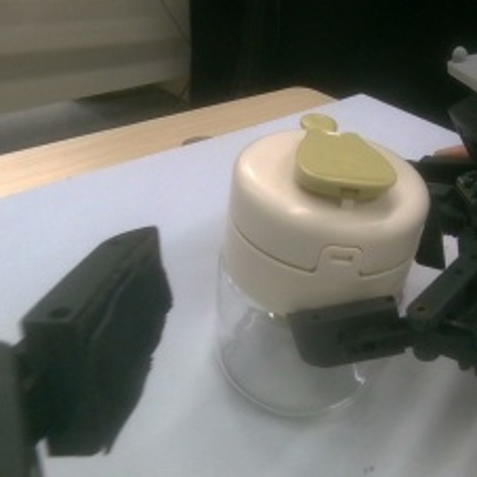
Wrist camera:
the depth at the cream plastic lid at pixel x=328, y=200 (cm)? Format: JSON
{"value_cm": 15.9}
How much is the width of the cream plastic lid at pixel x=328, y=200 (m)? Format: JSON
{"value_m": 0.071}
